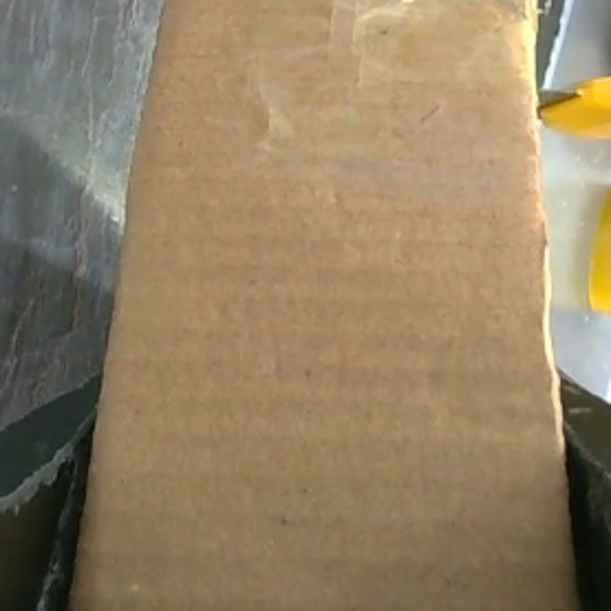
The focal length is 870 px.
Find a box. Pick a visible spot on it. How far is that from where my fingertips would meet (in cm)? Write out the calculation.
Where the fingertips would meet: at (327, 329), depth ≈ 14.9 cm
Box: at (327, 510), depth ≈ 8.9 cm
Forward = object depth − fingertip depth = 8.9 − 14.9 = -6.0 cm
Right of the fingertips ≈ 0.1 cm
Down from the fingertips ≈ 1.1 cm
Total distance = √(forward² + right² + down²) = √((-6.0)² + 0.1² + 1.1²) = 6.1 cm
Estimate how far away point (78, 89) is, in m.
0.185
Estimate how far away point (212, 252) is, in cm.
10.1
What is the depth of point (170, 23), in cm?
11.7
